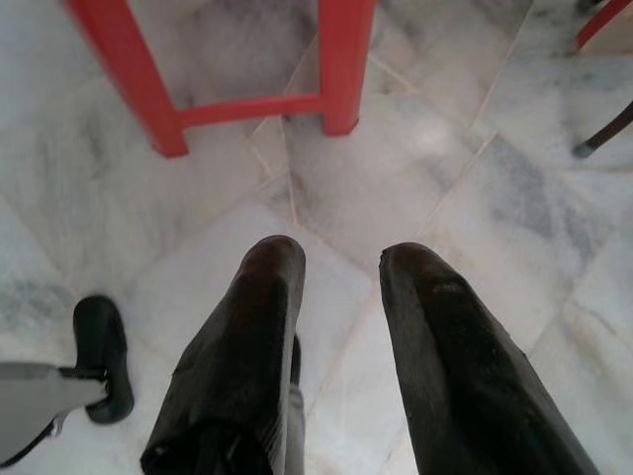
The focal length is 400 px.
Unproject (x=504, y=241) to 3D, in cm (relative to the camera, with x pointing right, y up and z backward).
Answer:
(32.8, -1.5, -67.8)

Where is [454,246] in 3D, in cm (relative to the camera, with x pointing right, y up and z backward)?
(23.8, -2.4, -67.2)

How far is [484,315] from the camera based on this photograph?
0.219 feet

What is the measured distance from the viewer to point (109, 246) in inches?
25.40

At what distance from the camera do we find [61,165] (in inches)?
25.65

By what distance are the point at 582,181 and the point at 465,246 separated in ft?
0.81

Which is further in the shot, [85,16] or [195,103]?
[195,103]

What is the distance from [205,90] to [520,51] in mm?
561

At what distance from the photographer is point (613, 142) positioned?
704 millimetres

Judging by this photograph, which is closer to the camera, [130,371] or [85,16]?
[85,16]

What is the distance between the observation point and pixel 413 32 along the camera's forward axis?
2.293 feet

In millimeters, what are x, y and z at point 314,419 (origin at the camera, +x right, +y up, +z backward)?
(0, -299, -637)

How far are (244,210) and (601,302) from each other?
63.2 centimetres

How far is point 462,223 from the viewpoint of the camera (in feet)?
2.22

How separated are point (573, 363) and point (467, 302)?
0.76 m

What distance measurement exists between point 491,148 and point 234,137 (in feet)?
1.45

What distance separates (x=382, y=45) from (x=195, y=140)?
36.3cm

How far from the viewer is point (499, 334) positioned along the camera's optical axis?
0.07 metres

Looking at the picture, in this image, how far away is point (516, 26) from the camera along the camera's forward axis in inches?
27.93

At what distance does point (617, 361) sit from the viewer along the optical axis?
673 millimetres

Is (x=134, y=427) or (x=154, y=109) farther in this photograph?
(x=134, y=427)

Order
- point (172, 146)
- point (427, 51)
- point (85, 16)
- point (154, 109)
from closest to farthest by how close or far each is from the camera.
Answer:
1. point (85, 16)
2. point (154, 109)
3. point (172, 146)
4. point (427, 51)

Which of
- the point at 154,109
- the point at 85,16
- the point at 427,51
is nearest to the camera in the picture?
the point at 85,16
